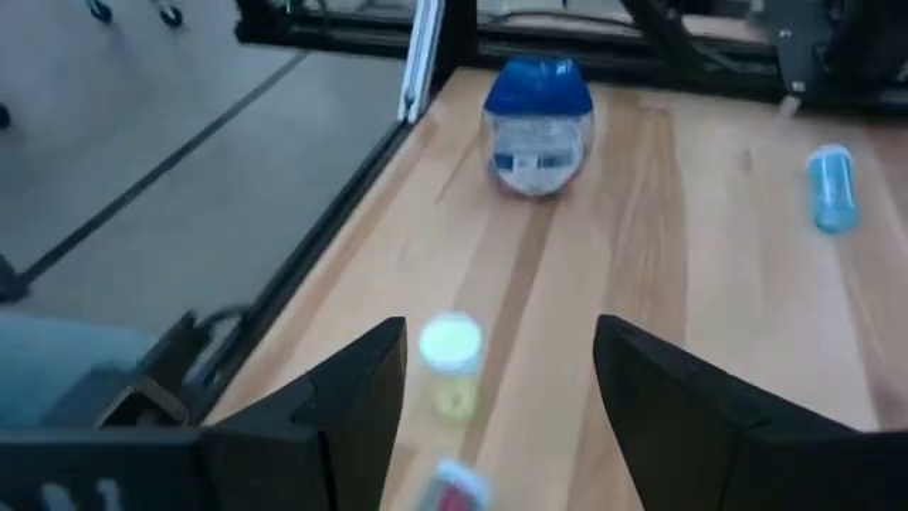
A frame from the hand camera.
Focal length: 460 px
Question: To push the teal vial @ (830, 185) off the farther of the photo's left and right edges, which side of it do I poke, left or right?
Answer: right

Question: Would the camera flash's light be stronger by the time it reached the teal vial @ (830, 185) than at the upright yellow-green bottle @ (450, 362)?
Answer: no

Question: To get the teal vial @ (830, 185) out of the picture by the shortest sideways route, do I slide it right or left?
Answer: right

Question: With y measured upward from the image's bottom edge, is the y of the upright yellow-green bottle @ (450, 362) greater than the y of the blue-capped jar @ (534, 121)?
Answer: no

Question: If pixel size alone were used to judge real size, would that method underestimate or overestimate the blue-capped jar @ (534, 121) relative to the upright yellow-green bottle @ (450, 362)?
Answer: underestimate

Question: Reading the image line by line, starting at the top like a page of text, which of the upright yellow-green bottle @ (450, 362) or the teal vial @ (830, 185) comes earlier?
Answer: the teal vial

